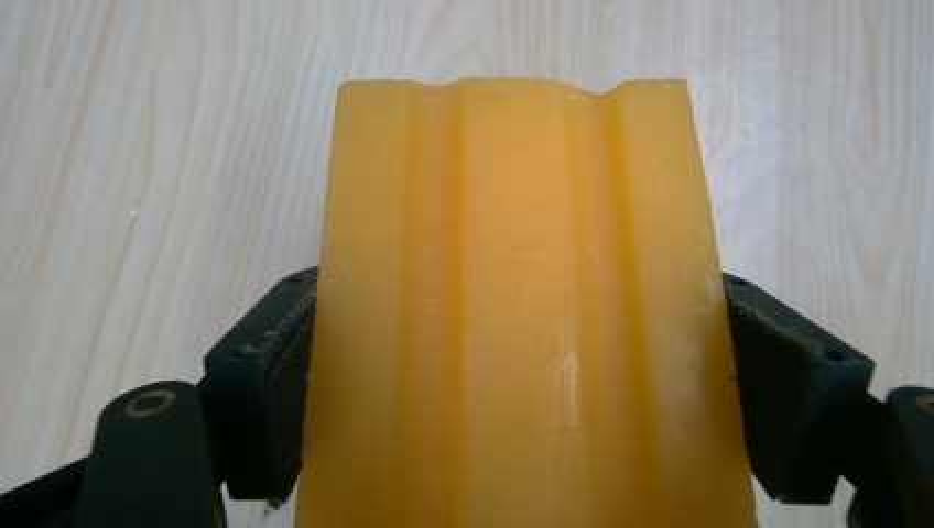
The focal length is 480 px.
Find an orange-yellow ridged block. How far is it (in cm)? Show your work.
Pixel: (523, 401)
Endpoints: (318, 303), (723, 303)
Apparent size = 723 - 318 = 405 px
Physical size ≈ 6.6 cm
Depth = focal length × physical size / apparent size = 480 × 6.6 / 405 = 7.8 cm
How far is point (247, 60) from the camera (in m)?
0.211
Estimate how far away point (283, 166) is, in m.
0.202
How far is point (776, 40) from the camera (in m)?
0.201
